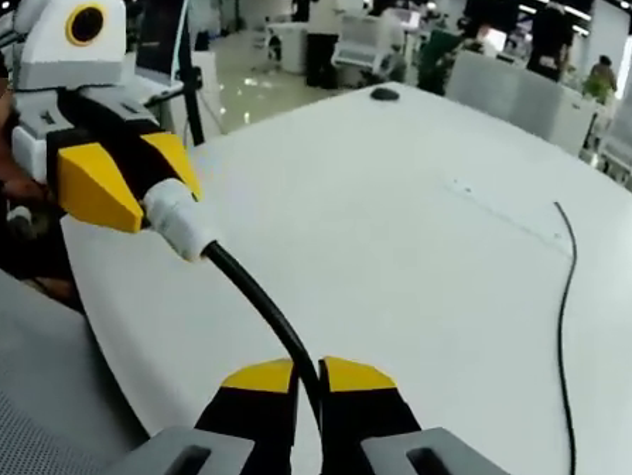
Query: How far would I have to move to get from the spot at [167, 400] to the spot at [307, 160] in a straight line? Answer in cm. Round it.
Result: roughly 47 cm
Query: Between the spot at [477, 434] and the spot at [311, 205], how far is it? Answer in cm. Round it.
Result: roughly 39 cm
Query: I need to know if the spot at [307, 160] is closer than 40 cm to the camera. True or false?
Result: false
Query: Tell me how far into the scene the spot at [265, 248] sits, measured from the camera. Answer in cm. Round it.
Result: roughly 39 cm
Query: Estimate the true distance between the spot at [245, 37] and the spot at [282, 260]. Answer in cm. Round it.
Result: roughly 553 cm
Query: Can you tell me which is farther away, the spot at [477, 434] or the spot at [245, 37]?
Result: the spot at [245, 37]
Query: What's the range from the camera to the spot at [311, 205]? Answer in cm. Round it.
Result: roughly 46 cm
